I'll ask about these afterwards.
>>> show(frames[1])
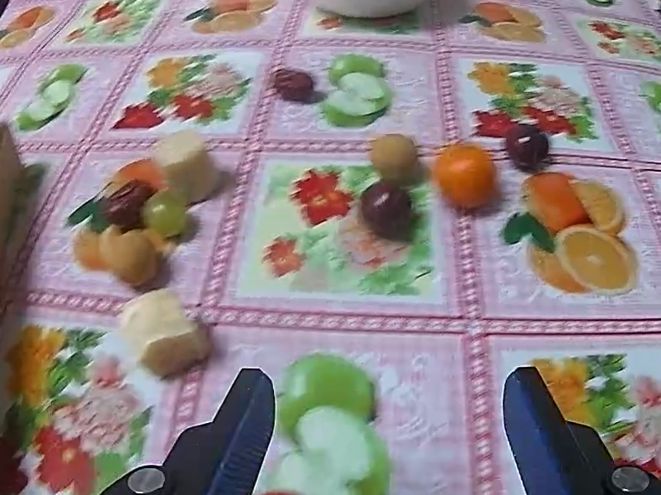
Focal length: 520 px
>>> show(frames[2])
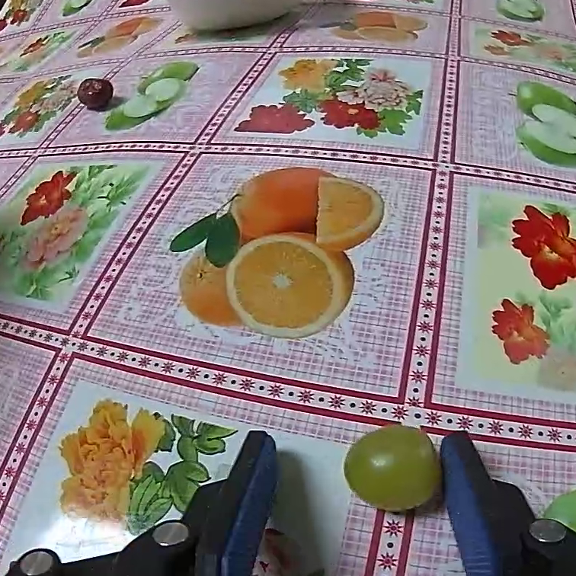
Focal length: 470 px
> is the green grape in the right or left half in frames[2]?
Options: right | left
right
